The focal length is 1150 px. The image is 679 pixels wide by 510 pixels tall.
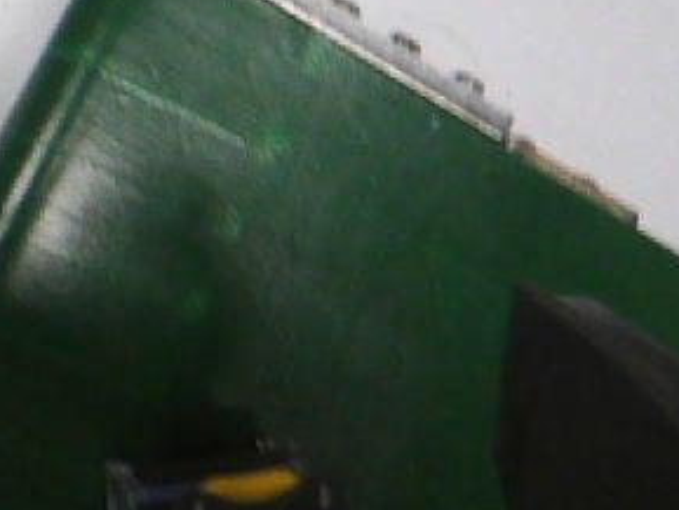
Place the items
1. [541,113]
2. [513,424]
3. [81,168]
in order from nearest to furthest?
[513,424] < [81,168] < [541,113]

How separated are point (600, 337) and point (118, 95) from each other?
0.344 ft

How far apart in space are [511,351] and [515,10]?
0.599 ft

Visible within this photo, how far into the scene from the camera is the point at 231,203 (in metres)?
0.197

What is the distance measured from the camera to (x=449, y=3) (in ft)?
0.934

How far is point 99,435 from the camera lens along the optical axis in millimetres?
193

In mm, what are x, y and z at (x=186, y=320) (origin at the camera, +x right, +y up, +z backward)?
(-26, -11, -196)

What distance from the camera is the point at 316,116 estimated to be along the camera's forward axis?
20.0 centimetres

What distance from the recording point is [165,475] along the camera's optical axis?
17.5cm

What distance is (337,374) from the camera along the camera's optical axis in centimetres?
20.7

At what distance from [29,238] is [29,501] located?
43 mm

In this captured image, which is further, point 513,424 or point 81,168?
point 81,168

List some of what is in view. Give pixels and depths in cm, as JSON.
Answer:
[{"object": "green belt", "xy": [224, 231], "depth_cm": 19.7}]

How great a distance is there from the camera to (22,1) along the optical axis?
24.6 cm

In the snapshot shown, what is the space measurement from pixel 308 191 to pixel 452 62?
0.323ft

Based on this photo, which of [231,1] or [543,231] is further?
[543,231]

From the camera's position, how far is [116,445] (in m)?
0.194

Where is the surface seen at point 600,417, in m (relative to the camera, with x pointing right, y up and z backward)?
(0.022, -0.014, -0.105)
